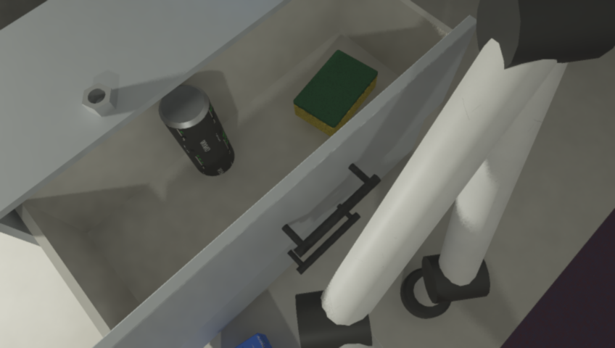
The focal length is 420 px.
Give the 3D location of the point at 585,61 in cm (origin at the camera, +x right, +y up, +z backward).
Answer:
(52.6, 21.2, -79.1)

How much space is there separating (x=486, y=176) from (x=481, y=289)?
189 mm

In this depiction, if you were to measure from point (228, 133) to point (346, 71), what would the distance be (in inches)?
7.04

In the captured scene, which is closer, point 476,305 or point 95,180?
point 95,180

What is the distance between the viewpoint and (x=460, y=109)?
26.4cm

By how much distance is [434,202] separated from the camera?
0.934 feet

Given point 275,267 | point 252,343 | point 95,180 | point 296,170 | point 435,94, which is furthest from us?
point 275,267

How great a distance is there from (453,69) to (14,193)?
468mm

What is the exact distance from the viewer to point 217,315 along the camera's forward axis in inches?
21.44

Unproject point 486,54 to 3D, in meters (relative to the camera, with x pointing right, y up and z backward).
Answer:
(0.109, 0.073, -0.254)

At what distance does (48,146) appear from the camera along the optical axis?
38.5 centimetres

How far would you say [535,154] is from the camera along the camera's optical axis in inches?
28.46

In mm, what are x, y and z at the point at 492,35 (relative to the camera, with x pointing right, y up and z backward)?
(112, 83, -253)

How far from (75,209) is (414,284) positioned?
460 millimetres

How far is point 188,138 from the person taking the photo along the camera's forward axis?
17.40 inches

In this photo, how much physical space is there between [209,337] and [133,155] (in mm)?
290

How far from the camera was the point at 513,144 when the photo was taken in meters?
0.296

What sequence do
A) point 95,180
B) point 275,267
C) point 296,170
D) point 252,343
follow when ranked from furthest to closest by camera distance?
point 275,267
point 252,343
point 95,180
point 296,170

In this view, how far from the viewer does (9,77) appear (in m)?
0.418

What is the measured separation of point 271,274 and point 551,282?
427mm

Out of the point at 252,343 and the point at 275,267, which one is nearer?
the point at 252,343

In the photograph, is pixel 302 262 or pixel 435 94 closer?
pixel 435 94

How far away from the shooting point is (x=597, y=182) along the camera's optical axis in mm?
698
